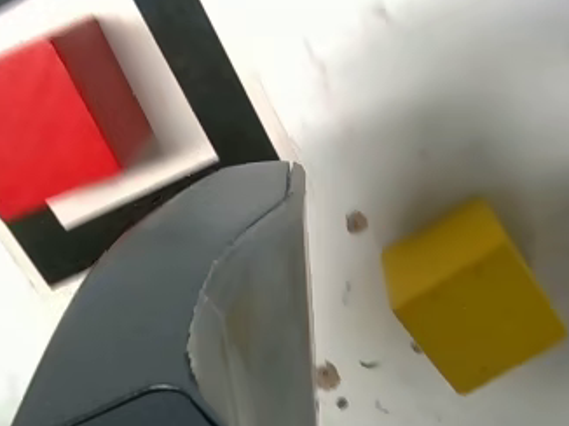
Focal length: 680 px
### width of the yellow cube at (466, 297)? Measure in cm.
Close to 3.9 cm.

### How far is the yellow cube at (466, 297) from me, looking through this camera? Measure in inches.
Around 7.9 in.

